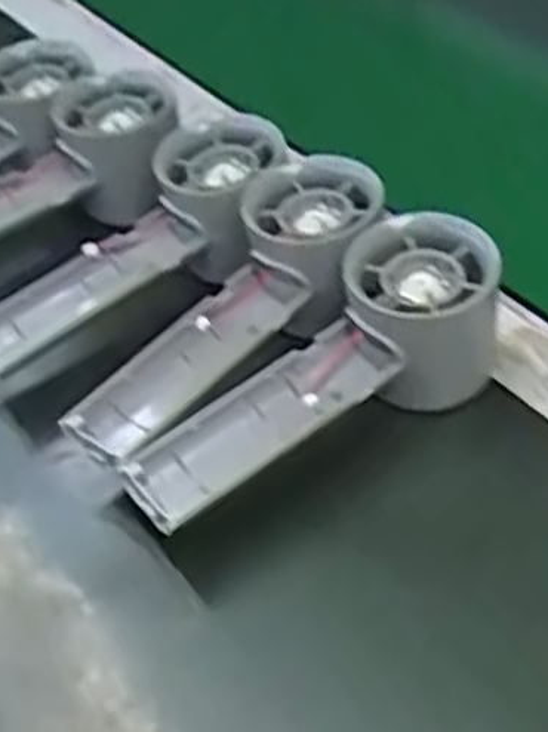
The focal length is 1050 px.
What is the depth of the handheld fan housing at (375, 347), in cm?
38.7
